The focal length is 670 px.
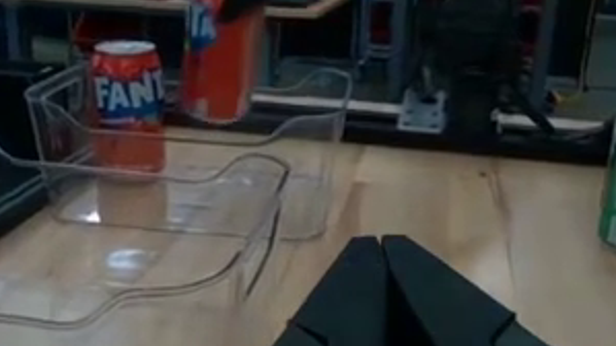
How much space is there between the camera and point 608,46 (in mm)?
4707

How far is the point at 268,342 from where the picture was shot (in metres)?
0.410

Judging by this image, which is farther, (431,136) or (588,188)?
(431,136)

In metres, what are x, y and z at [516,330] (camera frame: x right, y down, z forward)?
(0.023, 0.017, 0.073)

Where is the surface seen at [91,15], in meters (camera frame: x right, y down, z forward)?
(-1.025, -0.748, 3.144)

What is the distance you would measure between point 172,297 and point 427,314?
39.8cm

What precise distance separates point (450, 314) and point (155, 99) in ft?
1.892

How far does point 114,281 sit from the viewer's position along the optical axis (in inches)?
18.59

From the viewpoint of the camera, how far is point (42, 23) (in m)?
3.512

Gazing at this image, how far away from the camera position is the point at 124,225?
0.555 metres

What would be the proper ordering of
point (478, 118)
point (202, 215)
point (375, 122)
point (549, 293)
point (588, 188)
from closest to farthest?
point (549, 293) < point (202, 215) < point (588, 188) < point (478, 118) < point (375, 122)

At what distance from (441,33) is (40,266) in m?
0.461

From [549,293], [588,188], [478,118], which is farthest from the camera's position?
[478,118]

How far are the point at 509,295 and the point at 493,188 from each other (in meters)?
0.208

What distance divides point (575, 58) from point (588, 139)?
3.965 metres

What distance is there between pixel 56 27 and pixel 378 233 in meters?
3.425

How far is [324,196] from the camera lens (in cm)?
62.4

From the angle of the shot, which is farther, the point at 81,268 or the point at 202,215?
the point at 202,215

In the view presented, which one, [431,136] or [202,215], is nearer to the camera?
[202,215]

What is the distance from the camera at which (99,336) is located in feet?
1.341

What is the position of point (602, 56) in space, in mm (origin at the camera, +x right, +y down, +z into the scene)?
(2063, -816, 4620)

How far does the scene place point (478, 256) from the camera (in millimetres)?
525

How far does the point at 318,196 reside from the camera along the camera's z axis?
623 mm
